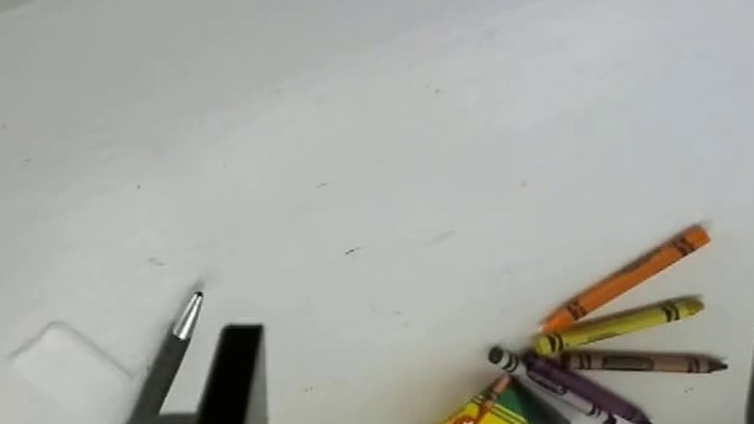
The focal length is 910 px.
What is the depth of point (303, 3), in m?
0.369
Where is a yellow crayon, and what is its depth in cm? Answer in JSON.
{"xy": [675, 310], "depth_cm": 45.6}
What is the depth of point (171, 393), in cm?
46.0
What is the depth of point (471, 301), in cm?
44.9
